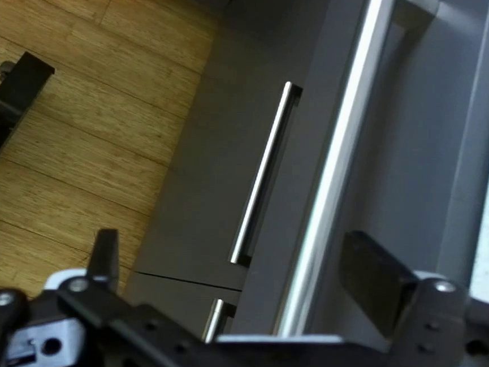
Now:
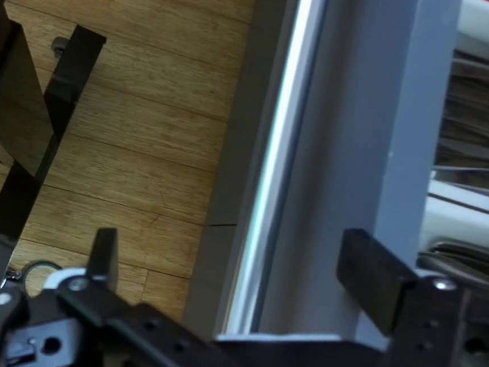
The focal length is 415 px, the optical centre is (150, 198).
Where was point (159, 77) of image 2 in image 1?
[107, 115]
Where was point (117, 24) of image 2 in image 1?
[71, 57]
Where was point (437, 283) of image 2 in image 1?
on the gripper
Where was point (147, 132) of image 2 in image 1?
[88, 167]
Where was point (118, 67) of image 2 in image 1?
[67, 99]
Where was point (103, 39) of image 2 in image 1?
[51, 69]
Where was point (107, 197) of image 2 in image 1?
[36, 230]
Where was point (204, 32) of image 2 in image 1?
[158, 77]
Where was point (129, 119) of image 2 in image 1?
[71, 152]
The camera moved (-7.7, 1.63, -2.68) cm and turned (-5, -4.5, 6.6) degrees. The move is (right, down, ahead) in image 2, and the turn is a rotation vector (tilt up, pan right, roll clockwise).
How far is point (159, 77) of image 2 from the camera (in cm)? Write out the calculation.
Match in image 1: (107, 115)
Lens distortion: small
With the camera's turn undone = (107, 115) rotated by (5, 4.5, -6.6) degrees = (128, 81)
Parallax in x = 128 - 159 = -31 px
Pixels from centre = 128 - 150 = -22 px
Depth = (focal length * move right - pixels from centre * move ahead) / parallax = (415 * (-7.7) - (-22) * (-2.68)) / (-31) = (-3195.5 - 58.96) / (-31) = -3254.46 / (-31) = 105.0 cm
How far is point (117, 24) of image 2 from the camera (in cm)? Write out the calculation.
Match in image 1: (71, 57)
Lens distortion: small
With the camera's turn undone = (71, 57) rotated by (5, 4.5, -6.6) degrees = (84, 26)
Parallax in x = 84 - 117 = -33 px
Pixels from centre = 84 - 150 = -66 px
Depth = (focal length * move right - pixels from centre * move ahead) / parallax = (415 * (-7.7) - (-66) * (-2.68)) / (-33) = (-3195.5 - 176.88) / (-33) = -3372.38 / (-33) = 102.2 cm
